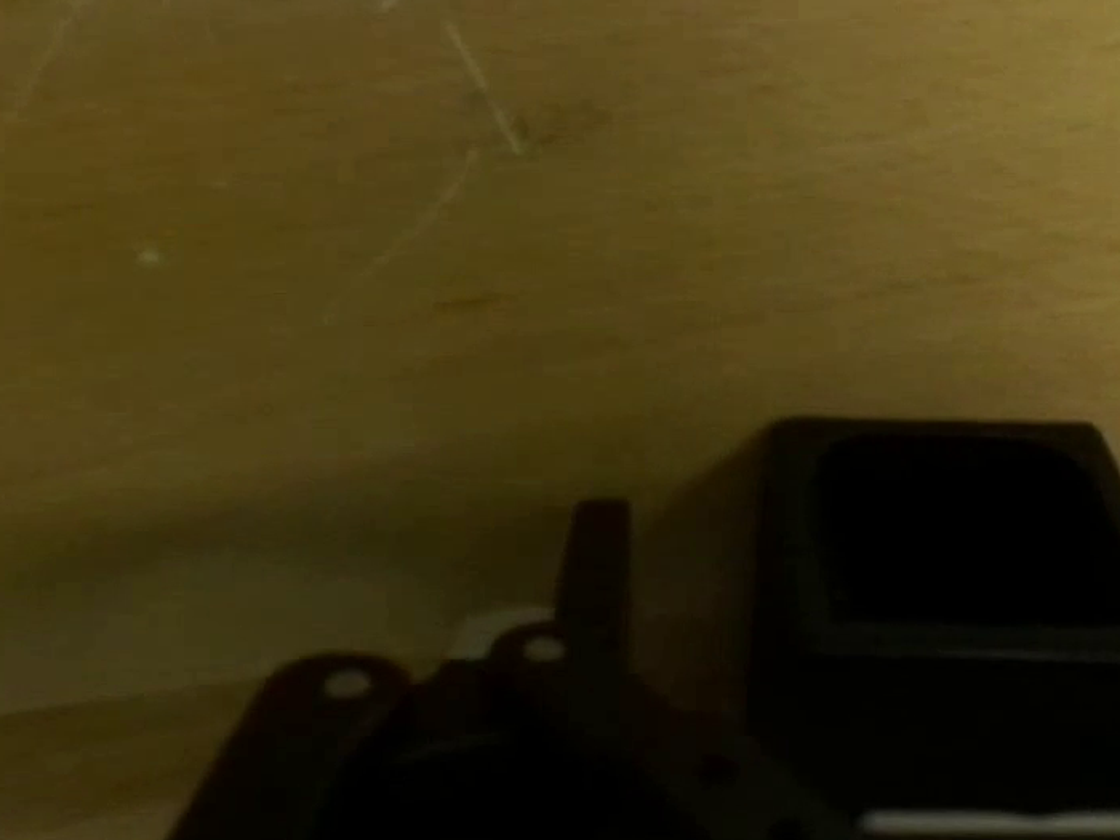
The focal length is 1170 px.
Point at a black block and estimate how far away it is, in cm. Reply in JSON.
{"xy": [980, 652], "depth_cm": 12.6}
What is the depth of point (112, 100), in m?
0.14
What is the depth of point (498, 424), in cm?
15.8
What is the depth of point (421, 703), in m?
0.12
